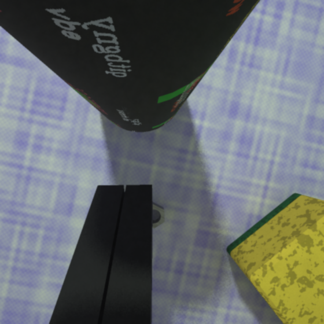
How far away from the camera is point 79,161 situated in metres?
0.141

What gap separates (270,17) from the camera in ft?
0.476

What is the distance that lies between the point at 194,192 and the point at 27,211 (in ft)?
0.339

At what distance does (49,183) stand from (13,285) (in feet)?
0.220

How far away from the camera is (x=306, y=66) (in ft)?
0.485

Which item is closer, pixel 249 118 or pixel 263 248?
pixel 263 248

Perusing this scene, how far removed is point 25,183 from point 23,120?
1.50 inches

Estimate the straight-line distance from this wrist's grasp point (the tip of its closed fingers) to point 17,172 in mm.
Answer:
77

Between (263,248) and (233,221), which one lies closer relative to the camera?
(263,248)

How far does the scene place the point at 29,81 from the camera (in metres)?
0.137

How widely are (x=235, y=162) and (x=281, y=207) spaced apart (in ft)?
0.131

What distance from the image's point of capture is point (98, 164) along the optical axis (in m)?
0.142

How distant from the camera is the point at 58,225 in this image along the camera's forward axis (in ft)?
0.465

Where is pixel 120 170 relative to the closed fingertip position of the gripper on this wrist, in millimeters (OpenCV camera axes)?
(-9, -11, 34)

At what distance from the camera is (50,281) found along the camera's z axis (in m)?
0.143

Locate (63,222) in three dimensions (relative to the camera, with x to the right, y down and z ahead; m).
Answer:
(-0.061, 0.037, 0.142)

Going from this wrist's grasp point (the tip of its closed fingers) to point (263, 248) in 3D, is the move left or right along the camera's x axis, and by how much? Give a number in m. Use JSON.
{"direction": "right", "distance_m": 0.072}

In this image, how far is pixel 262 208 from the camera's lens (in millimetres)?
150

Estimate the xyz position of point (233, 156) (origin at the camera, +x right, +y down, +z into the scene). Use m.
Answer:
(0.046, -0.004, 0.147)

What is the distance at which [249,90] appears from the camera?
5.75 inches

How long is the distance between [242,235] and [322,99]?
10.3 centimetres

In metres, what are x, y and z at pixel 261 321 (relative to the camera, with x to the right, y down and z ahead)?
(0.066, 0.106, 0.153)

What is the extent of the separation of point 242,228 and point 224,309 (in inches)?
2.14

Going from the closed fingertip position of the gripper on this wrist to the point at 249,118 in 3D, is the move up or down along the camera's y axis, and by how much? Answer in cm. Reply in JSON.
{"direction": "up", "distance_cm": 4.4}
